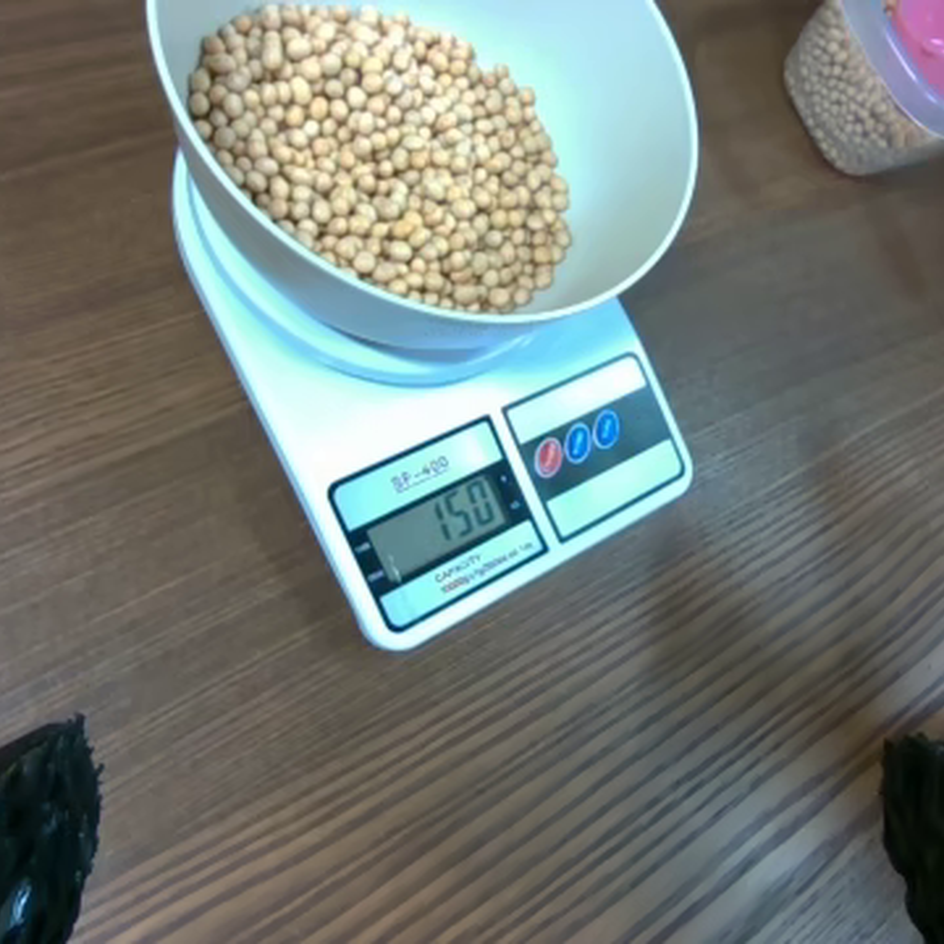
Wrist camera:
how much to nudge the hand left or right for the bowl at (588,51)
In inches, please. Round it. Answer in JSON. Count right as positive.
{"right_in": 1}
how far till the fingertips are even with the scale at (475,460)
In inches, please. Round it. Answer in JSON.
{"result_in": 8}
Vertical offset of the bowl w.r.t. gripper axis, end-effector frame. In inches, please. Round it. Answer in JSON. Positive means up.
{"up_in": 3}
